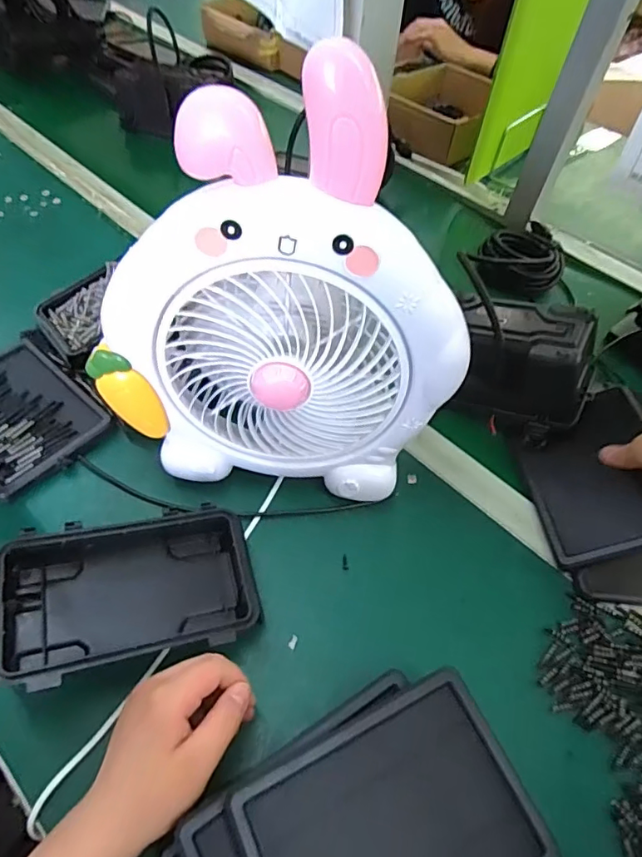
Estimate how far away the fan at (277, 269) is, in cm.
37.6
